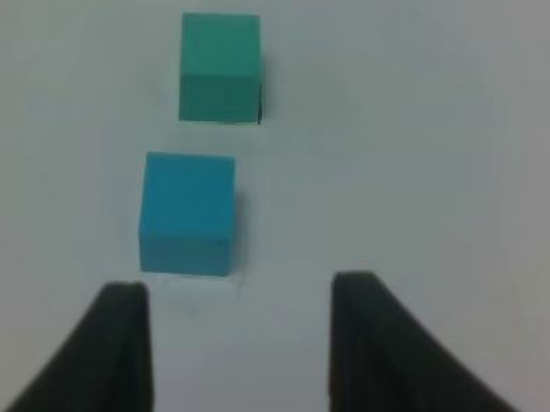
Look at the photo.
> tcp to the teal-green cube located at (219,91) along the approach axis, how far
around 29.2cm
